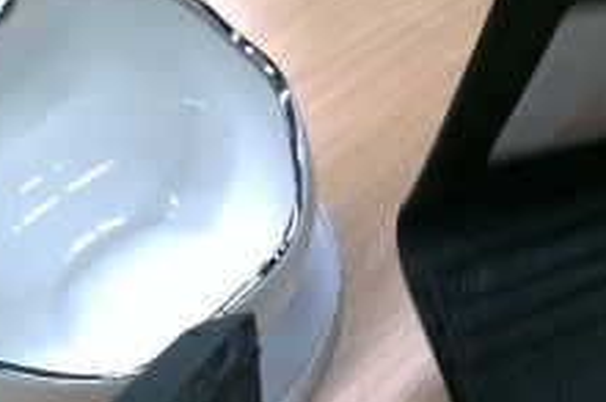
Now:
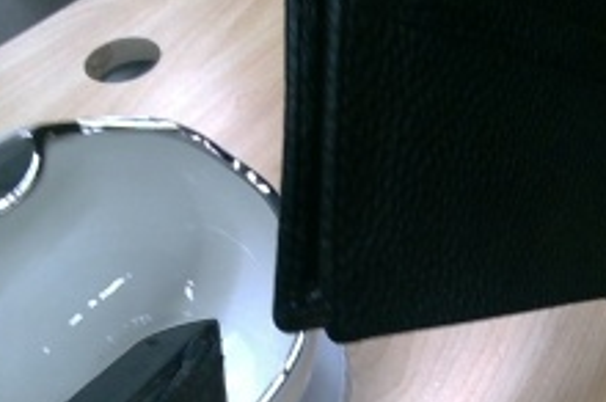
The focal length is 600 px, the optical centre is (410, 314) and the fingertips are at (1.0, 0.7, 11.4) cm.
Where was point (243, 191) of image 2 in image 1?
[235, 62]
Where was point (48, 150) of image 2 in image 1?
out of view
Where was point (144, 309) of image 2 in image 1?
[126, 204]
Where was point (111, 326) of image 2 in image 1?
[90, 216]
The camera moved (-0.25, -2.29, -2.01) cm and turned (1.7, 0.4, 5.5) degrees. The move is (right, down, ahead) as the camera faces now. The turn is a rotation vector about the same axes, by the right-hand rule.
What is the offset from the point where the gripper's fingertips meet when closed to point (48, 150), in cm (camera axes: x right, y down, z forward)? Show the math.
Match in image 1: out of view, so can't triangulate
Depth ≈ 18.3 cm
Right of the camera ≈ -11.2 cm
Down from the camera ≈ -5.1 cm
Offset = (right, down, depth) − fingertips = (-11.2, -5.1, 18.3) − (1.0, 0.7, 11.4) = (-12.2, -5.8, 6.9) cm
Between the fingers? no
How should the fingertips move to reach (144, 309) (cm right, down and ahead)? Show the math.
Match in image 1: (126, 204)
Lens distortion: small
Corrected for the turn = (126, 204) rotated by (-1.7, -0.4, -5.5) degrees = (114, 250)
Shift in y = 250 − 309 = -59 px
Pixels from centre = 250 − 314 = -64 px
Depth = (focal length × move down − pixels from centre × move ahead) / shift = (600 × (-2.29) − (-64) × (-2.01)) / (-59) = (-1374 − 128.64) / (-59) = -1502.64 / (-59) = 25.5 cm
Right of the camera = (x − centre x) × depth / focal length = (144 − 410) × 25.5 / 600 = -11.3 cm
Down from the camera = (y − centre y) × depth / focal length = (309 − 314) × 25.5 / 600 = -0.2 cm
Offset = (right, down, depth) − fingertips = (-11.3, -0.2, 25.5) − (1.0, 0.7, 11.4) = (-12.3, -0.9, 14.1) cm
Between the fingers? no
